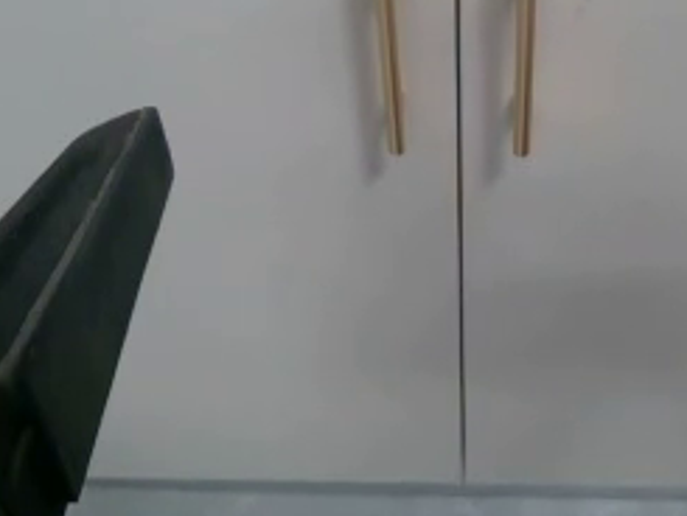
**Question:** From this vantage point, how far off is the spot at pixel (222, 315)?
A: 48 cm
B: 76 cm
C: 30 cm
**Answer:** B

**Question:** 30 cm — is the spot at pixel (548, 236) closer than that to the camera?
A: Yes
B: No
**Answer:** B

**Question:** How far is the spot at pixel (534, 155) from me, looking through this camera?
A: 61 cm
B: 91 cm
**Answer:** A

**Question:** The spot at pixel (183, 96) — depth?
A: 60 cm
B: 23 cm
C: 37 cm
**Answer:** A

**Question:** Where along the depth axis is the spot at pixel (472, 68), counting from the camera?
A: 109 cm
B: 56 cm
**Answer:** B

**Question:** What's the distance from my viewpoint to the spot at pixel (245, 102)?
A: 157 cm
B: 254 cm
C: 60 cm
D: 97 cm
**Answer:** C

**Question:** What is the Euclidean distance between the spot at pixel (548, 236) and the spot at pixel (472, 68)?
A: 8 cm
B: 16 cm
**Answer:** B

